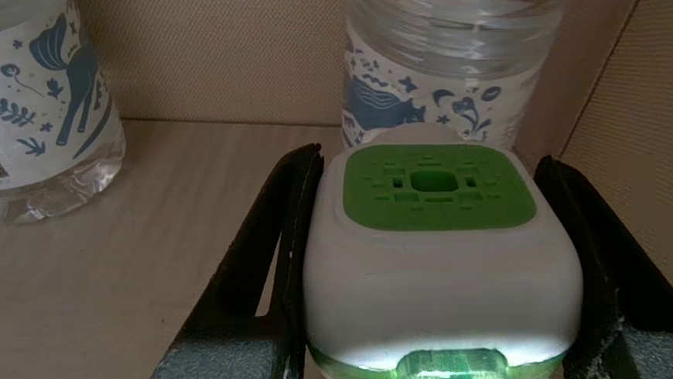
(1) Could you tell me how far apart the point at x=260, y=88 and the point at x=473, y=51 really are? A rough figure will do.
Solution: About 107 mm
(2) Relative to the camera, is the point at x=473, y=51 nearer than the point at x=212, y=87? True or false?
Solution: True
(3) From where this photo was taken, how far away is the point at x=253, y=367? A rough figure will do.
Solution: About 73 mm
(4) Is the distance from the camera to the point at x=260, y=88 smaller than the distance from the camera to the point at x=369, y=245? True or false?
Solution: False
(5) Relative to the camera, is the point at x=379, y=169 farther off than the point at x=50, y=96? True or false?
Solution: False
